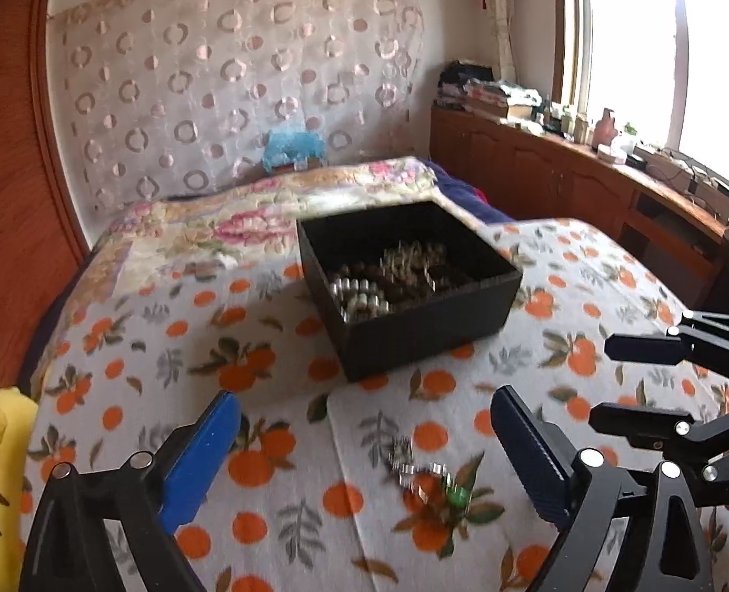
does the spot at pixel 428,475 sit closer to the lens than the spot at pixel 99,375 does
yes
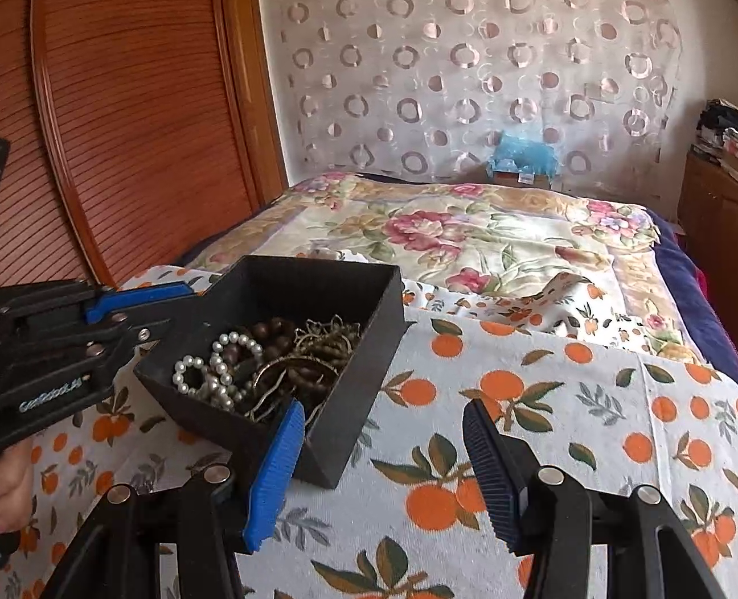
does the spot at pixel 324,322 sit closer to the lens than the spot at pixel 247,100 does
yes
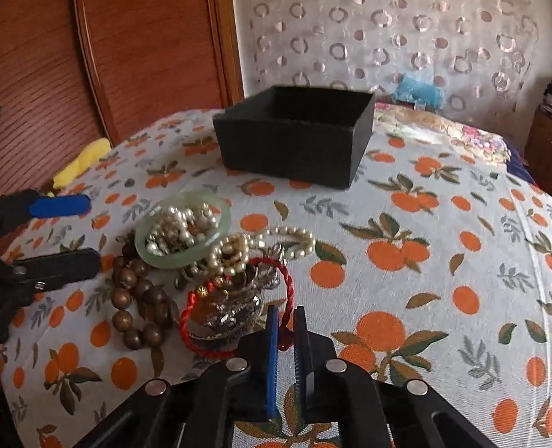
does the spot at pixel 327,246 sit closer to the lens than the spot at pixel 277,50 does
yes
